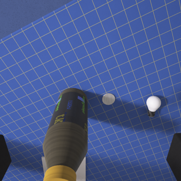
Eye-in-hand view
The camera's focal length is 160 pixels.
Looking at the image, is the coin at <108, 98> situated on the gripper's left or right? Right.
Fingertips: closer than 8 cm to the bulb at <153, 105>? No.
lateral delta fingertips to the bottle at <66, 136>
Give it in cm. 2.4 cm left.
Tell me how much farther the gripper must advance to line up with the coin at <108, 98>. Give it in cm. 17.5 cm.
